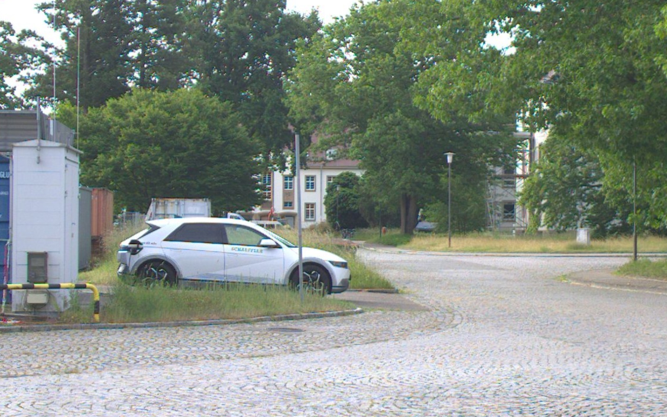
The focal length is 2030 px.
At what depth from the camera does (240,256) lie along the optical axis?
39.4 metres

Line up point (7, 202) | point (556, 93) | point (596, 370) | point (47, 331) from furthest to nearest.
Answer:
point (556, 93)
point (7, 202)
point (47, 331)
point (596, 370)

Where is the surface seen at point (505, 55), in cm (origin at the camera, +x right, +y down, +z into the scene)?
(487, -429, 5731)

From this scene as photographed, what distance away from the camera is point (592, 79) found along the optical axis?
54.8 metres

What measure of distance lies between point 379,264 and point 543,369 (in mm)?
26180

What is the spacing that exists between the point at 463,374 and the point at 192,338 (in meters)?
8.57

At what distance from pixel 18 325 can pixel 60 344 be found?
2283 mm

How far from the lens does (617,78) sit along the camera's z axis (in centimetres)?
4999

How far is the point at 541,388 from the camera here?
19.4 metres

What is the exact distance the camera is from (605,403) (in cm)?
1844

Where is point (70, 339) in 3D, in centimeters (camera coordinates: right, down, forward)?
(-366, 181, 2816)

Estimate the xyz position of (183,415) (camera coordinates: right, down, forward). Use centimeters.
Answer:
(-123, 168, 1650)

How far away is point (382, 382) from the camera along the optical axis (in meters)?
19.8

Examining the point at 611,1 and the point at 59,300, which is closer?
the point at 59,300

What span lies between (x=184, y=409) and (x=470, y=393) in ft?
10.0

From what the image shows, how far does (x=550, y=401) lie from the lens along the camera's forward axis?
18.5 m

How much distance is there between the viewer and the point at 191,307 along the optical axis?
3213cm

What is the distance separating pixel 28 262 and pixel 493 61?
2499 cm

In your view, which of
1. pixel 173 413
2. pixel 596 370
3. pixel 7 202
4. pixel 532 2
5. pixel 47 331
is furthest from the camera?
pixel 532 2

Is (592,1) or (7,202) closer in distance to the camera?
(7,202)

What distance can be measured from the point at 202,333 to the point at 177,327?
3.64ft

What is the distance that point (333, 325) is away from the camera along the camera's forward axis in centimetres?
3197

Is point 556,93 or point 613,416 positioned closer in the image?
point 613,416
